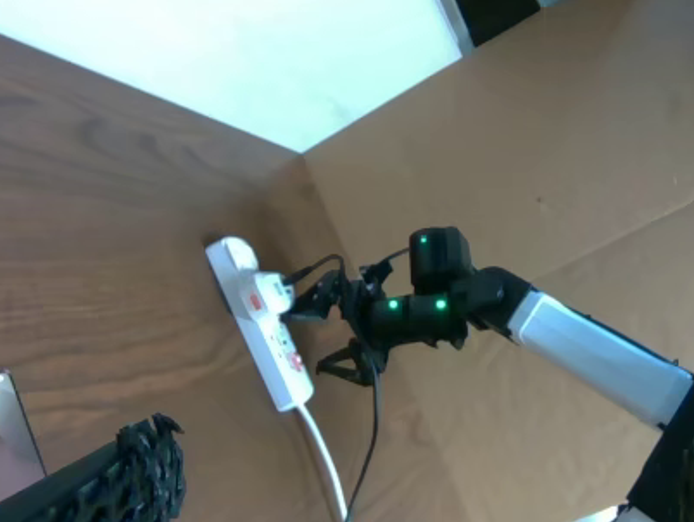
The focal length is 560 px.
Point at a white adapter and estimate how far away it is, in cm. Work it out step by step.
Position in the image: (259, 296)
Endpoints: (232, 238), (308, 398)
Span in the image = √((308 − 232)² + (398 − 238)²) = 177 px
Actual span ≈ 20.4 cm
Distance = focal length × actual span ÷ span in the image = 560 × 20.4 ÷ 177 = 64.5 cm
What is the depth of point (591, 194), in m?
0.944
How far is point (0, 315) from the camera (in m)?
0.379
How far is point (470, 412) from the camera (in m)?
1.016
